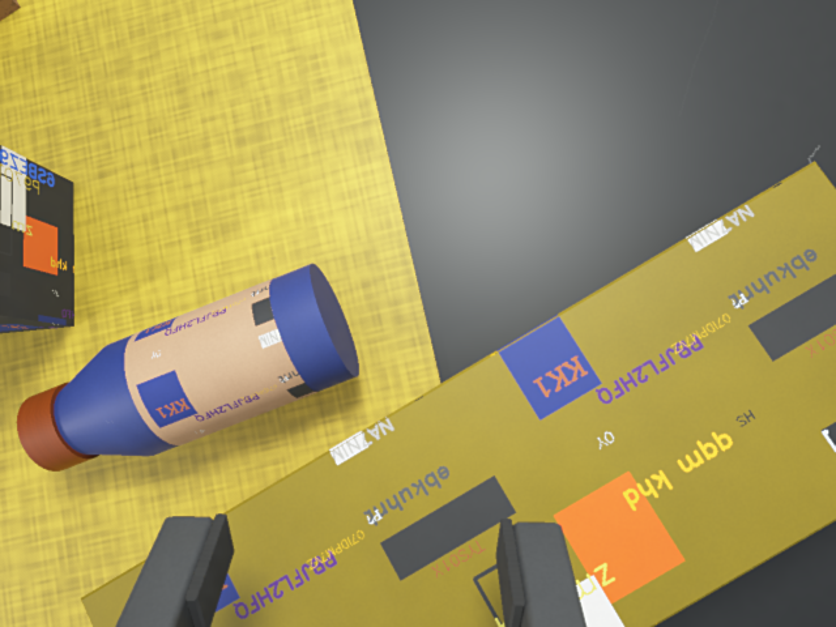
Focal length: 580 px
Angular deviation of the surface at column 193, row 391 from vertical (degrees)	66 degrees
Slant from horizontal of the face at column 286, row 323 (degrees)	2 degrees
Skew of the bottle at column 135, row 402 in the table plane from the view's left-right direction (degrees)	21 degrees
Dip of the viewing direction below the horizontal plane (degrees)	81 degrees
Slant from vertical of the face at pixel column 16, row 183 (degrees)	0 degrees
